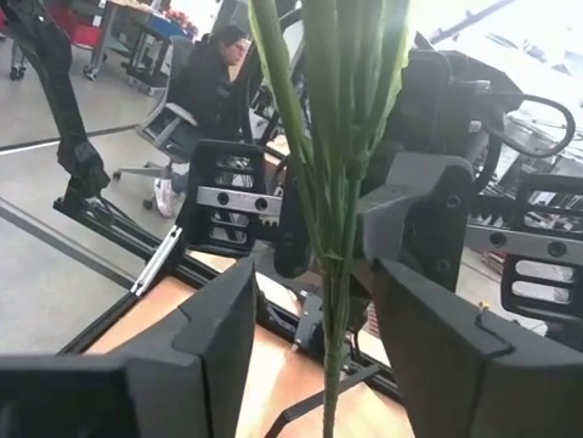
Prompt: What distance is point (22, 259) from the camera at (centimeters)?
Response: 169.2 centimeters

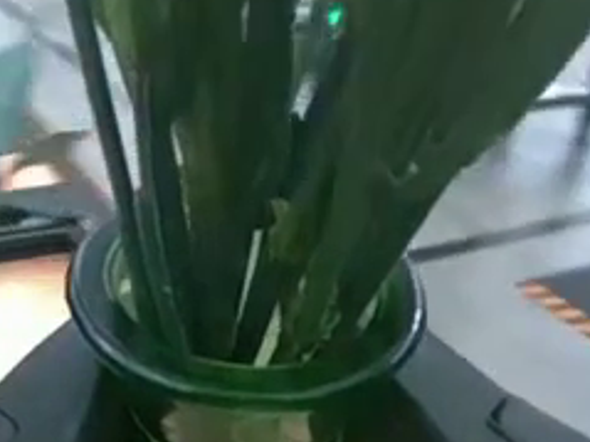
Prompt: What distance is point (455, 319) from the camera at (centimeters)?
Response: 227.2 centimeters

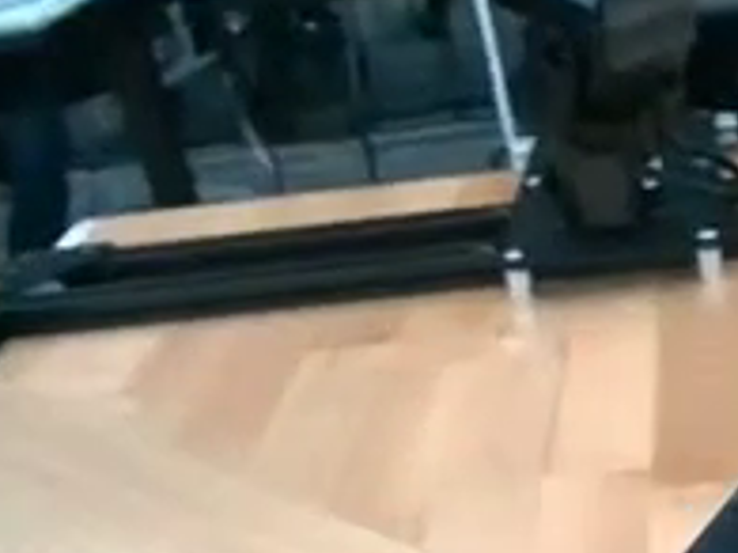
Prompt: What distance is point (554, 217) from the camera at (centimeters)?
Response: 70.4 centimeters

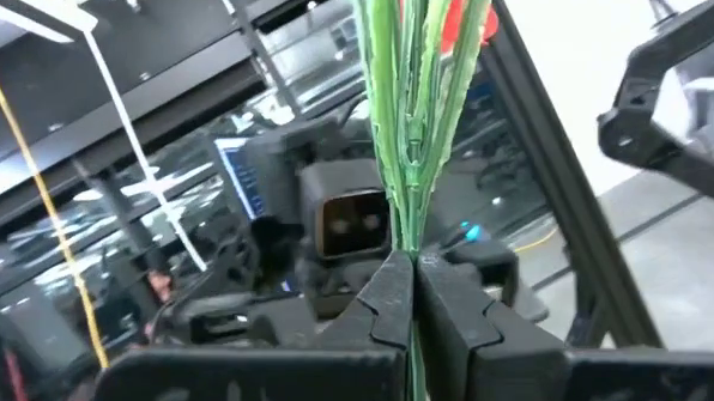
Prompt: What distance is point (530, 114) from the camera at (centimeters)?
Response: 35.4 centimeters

